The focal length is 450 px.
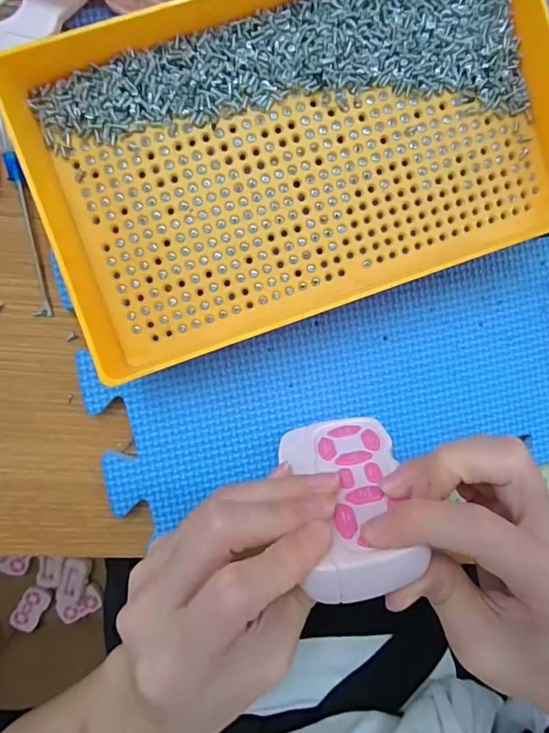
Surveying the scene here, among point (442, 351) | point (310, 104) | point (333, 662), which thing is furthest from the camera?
point (333, 662)

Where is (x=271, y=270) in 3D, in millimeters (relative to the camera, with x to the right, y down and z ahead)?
(0, -50, 222)

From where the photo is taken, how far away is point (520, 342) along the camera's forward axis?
0.241 m

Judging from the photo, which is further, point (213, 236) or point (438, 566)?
point (213, 236)

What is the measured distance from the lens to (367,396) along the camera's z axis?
0.808 feet

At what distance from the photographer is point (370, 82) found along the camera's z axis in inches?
7.98

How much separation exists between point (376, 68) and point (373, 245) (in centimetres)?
8.7

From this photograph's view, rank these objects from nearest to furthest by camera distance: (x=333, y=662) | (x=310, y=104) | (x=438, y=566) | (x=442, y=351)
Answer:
(x=438, y=566) < (x=310, y=104) < (x=442, y=351) < (x=333, y=662)

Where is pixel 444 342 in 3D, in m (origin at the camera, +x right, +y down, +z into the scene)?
(0.095, -0.016, 0.240)

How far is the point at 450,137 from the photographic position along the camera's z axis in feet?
0.692

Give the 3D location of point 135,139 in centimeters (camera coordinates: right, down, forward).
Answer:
(-6.6, -11.2, 21.2)

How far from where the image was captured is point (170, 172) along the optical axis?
0.214 meters

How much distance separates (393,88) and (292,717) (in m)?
0.354

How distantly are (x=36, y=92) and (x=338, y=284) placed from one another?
169mm

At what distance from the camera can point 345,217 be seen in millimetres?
217

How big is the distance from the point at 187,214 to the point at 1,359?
0.127 metres

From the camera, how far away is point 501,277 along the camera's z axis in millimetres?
234

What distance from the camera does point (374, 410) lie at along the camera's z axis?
0.811ft

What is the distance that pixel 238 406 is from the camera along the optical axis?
246 mm

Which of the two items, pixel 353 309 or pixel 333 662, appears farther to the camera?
pixel 333 662

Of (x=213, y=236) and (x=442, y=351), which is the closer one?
(x=213, y=236)

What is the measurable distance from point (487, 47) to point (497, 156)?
52mm

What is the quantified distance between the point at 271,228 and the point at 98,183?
0.086 m
